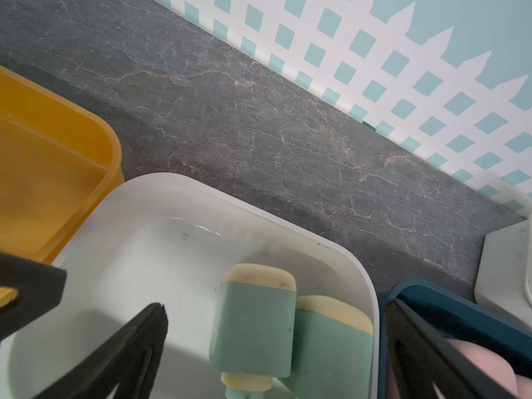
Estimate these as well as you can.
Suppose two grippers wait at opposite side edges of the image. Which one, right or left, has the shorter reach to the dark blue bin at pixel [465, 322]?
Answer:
right
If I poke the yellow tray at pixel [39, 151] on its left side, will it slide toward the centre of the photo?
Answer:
yes
